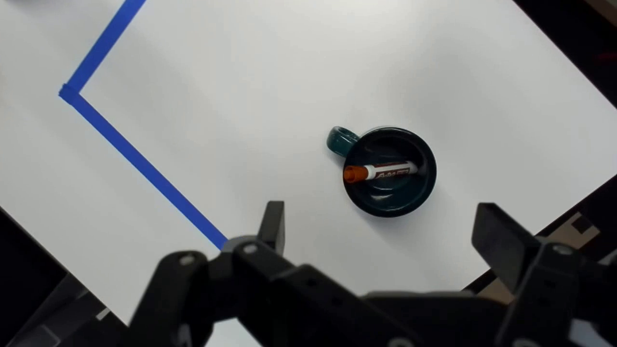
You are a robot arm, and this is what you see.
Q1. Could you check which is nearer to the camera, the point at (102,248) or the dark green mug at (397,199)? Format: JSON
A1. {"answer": "dark green mug at (397,199)"}

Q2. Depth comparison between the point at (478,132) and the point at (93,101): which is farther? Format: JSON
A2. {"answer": "point at (93,101)"}

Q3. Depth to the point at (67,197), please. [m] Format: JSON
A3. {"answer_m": 0.584}

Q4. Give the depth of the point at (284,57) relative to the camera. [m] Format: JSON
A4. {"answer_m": 0.482}

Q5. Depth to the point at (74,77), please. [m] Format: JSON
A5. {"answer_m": 0.540}

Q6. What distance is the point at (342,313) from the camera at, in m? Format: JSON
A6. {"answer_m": 0.080}

